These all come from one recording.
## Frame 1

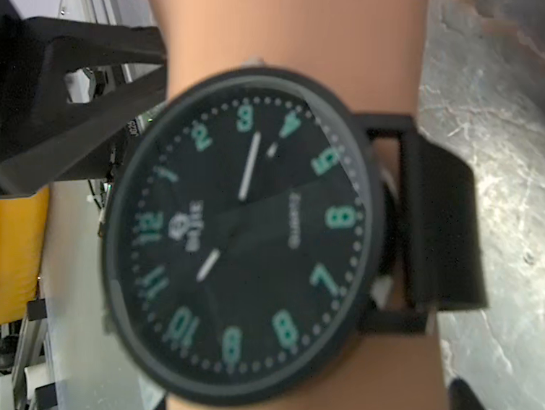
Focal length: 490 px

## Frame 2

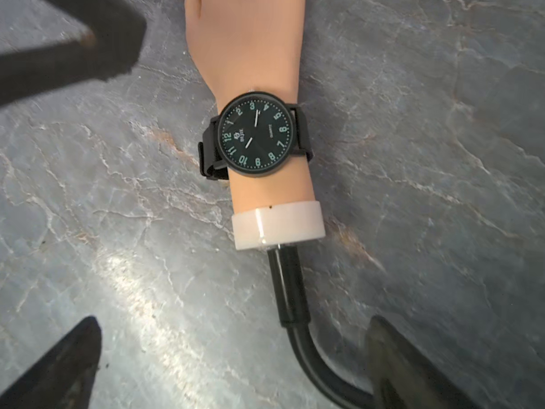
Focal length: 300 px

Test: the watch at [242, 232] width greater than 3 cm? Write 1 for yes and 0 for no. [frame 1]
1
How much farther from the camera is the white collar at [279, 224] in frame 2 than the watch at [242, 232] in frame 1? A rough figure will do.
7 cm.
